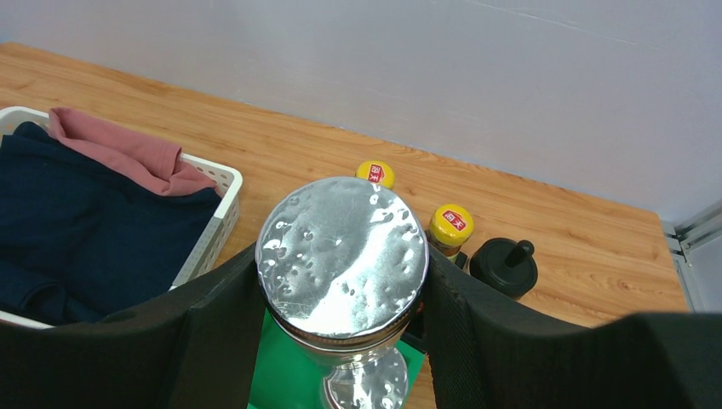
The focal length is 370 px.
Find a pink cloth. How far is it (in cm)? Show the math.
Location: (139, 155)
Opposite edges: (50, 111), (204, 188)
Span in pixels = √((204 − 50)² + (188 − 111)²) = 172 px
True span ≈ 18.7 cm
Depth = focal length × true span / span in pixels = 370 × 18.7 / 172 = 40.2 cm
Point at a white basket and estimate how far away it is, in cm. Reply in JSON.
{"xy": [202, 259], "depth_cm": 36.2}
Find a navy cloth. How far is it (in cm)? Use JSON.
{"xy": [99, 238], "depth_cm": 38.1}
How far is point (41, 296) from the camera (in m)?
0.31
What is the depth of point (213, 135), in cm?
54.9
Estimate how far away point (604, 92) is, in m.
0.45
